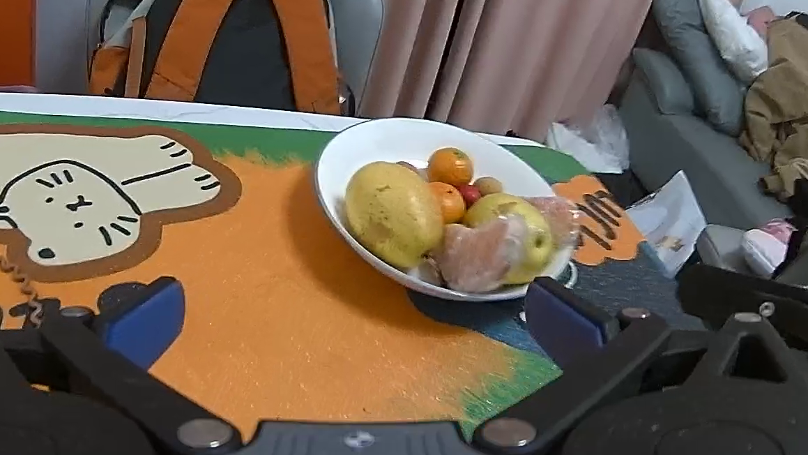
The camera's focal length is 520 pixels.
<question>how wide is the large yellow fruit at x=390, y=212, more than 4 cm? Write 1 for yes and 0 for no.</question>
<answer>1</answer>
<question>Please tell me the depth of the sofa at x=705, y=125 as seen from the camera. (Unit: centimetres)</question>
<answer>167.2 cm</answer>
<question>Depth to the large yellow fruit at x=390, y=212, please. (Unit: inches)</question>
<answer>12.8 in</answer>
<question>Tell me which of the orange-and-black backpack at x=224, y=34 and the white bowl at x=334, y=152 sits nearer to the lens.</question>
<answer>The white bowl</answer>
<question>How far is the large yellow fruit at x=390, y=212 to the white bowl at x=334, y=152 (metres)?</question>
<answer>0.092 m</answer>
